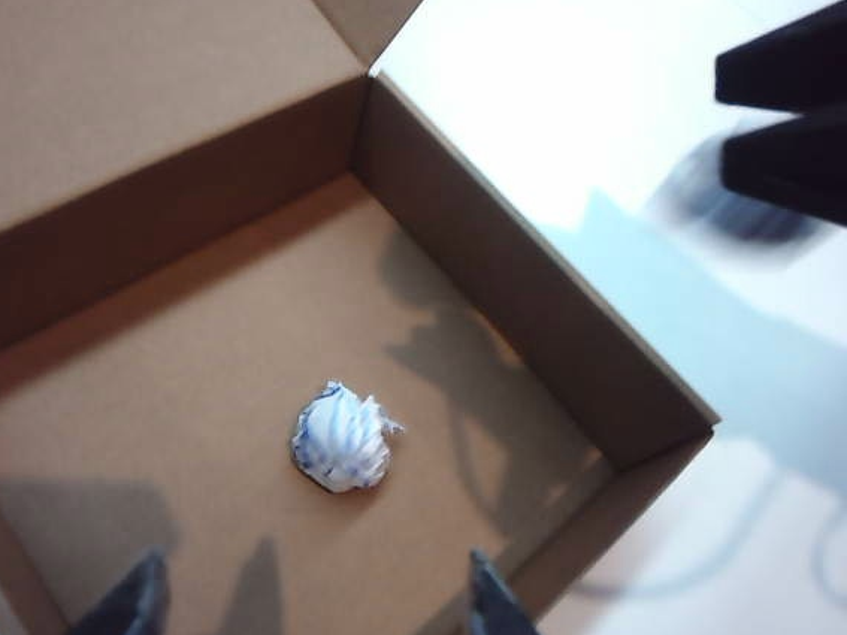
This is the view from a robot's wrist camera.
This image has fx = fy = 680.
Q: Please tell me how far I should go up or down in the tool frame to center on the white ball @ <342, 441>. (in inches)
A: Down: 3.0 in
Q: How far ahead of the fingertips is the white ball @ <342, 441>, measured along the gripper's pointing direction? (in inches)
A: ~4.7 in
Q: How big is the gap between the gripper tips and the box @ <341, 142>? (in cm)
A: ~23.5 cm
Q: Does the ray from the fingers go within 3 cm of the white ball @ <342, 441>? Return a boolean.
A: False
